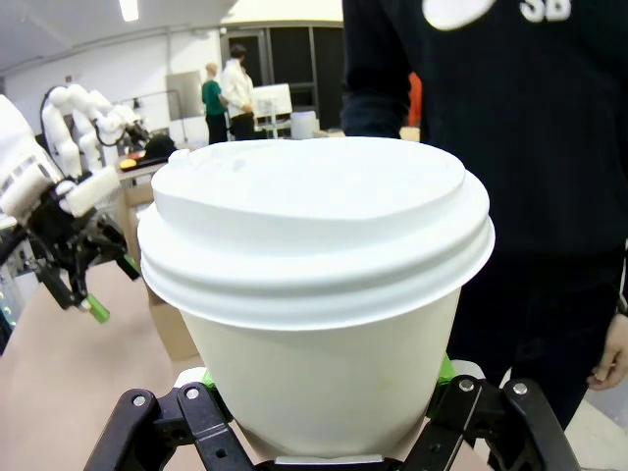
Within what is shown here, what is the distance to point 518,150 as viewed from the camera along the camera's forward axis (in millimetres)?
286

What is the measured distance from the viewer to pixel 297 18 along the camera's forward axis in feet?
18.114

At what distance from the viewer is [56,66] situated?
13.921 ft

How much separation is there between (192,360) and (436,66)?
1.524 ft

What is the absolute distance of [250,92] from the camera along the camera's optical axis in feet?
12.751

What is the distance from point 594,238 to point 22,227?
0.634 m

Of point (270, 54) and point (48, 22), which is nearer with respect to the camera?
point (48, 22)

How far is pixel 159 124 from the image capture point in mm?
5380

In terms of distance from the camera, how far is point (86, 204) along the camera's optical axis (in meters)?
0.336

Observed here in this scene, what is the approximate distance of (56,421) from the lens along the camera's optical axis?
0.334m

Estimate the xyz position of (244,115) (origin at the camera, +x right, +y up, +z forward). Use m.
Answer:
(-0.801, 1.467, 3.890)

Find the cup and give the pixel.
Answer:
(316, 265)

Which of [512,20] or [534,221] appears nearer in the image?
[512,20]

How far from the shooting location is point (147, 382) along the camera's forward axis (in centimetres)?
41.3

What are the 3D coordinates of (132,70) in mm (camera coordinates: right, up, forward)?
(-3017, 2870, 4923)

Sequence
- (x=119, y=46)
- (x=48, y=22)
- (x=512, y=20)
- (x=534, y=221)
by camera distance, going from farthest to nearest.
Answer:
(x=119, y=46) > (x=48, y=22) > (x=534, y=221) > (x=512, y=20)

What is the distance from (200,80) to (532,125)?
6138 mm

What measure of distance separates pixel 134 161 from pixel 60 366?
1.692 metres
